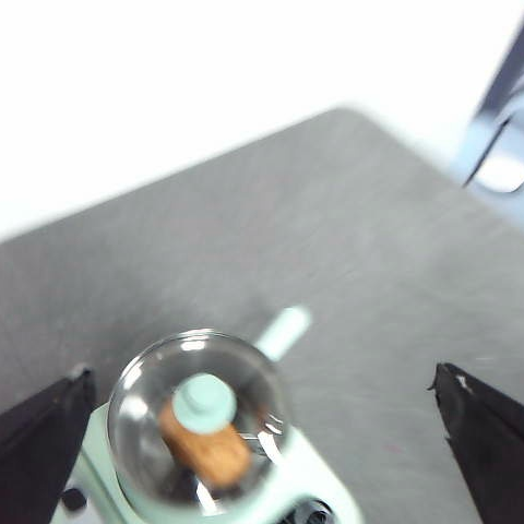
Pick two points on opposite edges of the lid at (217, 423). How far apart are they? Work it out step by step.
Physical span ≈ 15.1 cm
Edge pixels: (108, 409), (287, 432)
Span in pixels = sqrt((287 - 108)^2 + (432 - 409)^2) = 180 px
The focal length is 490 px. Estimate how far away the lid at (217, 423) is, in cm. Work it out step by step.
Distance from the camera = focal length * physical span / span in pixels = 490 * 15.1 / 180 = 41.1 cm
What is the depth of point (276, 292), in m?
0.691
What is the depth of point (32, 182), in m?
0.663
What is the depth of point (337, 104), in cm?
99.6
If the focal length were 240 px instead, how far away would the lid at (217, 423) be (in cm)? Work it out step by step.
Distance from the camera = focal length * physical span / span in pixels = 240 * 15.1 / 180 = 20.1 cm
